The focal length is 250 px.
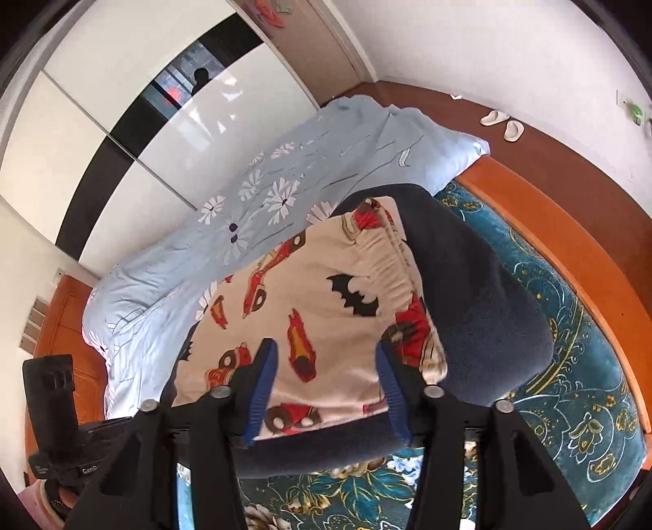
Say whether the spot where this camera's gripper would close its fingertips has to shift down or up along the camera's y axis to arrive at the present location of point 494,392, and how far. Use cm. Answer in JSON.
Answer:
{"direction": "down", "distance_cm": 3.6}

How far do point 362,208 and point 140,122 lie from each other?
1739 millimetres

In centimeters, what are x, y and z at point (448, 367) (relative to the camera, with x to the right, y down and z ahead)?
(7.7, 5.4, 13.6)

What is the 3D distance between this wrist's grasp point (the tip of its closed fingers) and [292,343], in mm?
51

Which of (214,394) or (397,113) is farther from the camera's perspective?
(397,113)

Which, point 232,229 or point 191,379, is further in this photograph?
point 232,229

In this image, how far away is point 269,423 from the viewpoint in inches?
6.01

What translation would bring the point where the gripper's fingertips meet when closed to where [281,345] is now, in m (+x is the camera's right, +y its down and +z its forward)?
(-0.034, 0.012, 0.049)

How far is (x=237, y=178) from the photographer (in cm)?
115.0

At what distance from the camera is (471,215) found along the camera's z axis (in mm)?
449

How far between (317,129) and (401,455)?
44.44 inches

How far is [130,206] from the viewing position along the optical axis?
1.26 m

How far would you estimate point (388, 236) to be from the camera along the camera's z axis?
5.59 inches

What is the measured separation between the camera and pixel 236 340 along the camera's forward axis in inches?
8.32

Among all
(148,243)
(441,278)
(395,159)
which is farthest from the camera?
(148,243)

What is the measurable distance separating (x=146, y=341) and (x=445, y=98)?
252.2 cm

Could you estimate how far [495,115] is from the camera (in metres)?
1.09

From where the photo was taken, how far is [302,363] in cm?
16.3

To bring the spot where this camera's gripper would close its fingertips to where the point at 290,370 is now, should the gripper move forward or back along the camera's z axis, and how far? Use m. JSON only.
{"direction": "forward", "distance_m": 0.036}

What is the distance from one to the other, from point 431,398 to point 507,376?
0.10m

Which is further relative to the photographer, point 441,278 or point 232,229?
point 232,229

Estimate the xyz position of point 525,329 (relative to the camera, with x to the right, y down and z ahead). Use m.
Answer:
(0.125, 0.031, 0.118)

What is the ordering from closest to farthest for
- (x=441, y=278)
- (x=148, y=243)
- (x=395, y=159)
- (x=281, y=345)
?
1. (x=441, y=278)
2. (x=281, y=345)
3. (x=395, y=159)
4. (x=148, y=243)

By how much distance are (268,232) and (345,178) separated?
26.9 centimetres

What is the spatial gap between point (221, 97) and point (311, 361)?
162.3cm

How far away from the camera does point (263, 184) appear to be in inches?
35.99

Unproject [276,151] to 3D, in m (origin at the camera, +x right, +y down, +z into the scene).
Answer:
(-0.230, -0.603, 1.048)
